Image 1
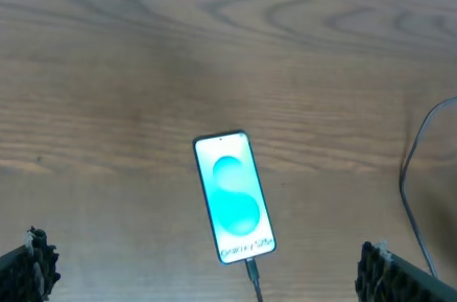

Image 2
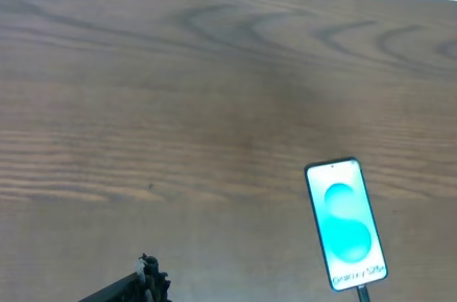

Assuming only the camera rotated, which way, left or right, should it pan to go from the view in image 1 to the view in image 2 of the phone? left
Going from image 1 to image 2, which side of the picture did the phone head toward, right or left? right
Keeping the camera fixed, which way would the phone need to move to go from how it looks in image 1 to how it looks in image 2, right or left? right
